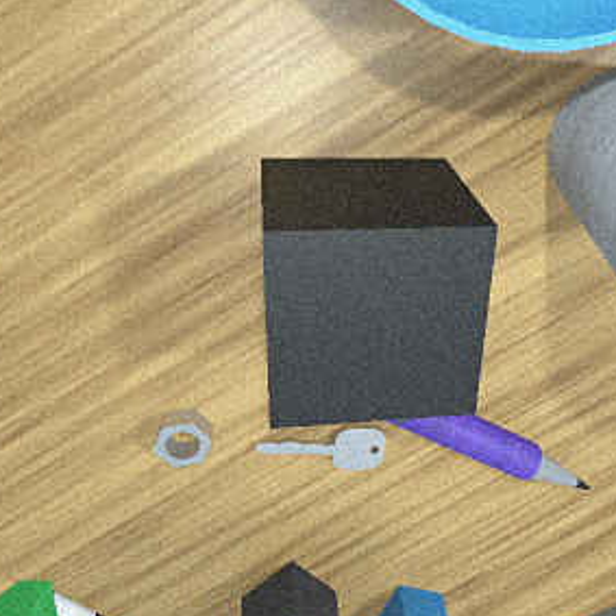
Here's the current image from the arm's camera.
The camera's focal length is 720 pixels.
The distance from the camera to the key at 342,447 is 30 cm.
The distance from the camera to the marker at 493,447 is 29 cm.
The distance from the camera to the nut at 177,447 is 29 cm.
